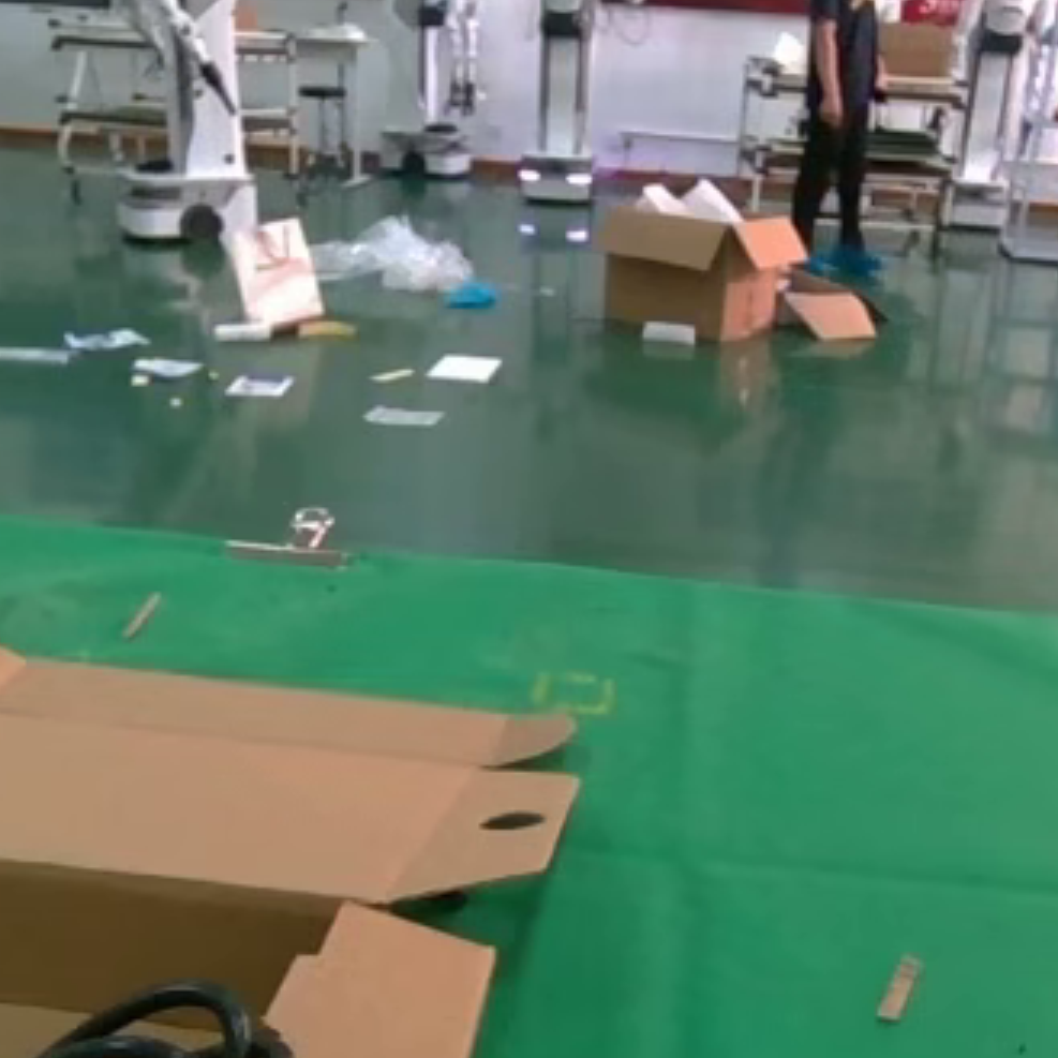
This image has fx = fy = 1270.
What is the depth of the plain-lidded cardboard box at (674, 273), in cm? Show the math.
Physical size ≈ 57.5 cm
Edges: (609, 268), (778, 282)
Size in the image = √((778 − 609)² + (282 − 268)²) = 170 px
Distance = focal length × physical size ÷ size in the image = 1270 × 57.5 ÷ 170 = 429.6 cm
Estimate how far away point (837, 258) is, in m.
5.20
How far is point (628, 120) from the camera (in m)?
5.88
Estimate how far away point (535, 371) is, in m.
3.80
